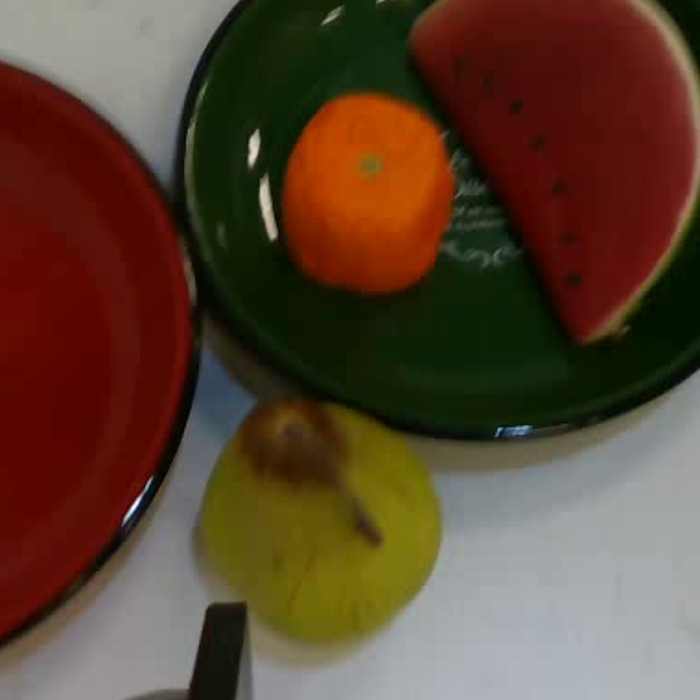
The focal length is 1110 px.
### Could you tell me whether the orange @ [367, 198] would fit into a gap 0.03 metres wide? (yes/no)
No

